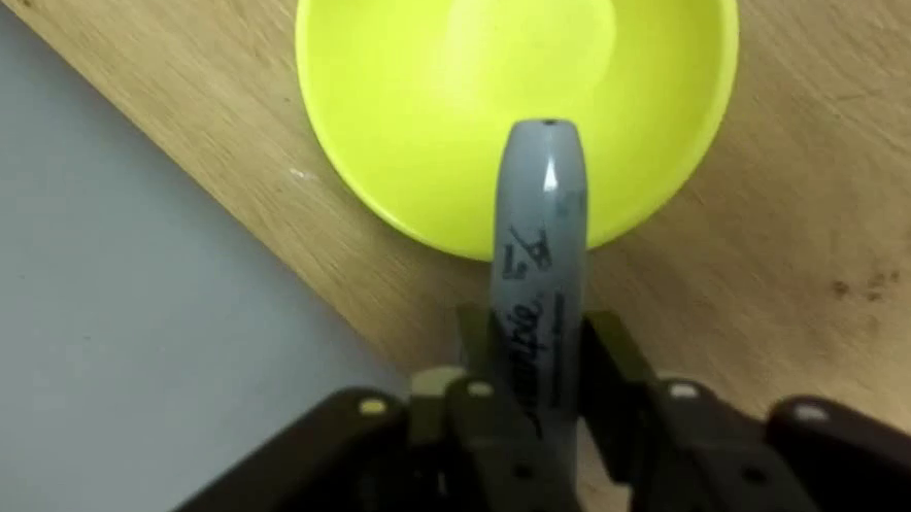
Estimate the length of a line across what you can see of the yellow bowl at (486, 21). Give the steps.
True span: about 16.7 cm
Opposite edges: (301, 88), (730, 88)
Span in pixels = 730 - 301 = 429 px
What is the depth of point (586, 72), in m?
0.35
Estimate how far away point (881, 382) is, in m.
0.36
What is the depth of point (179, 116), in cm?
43.2
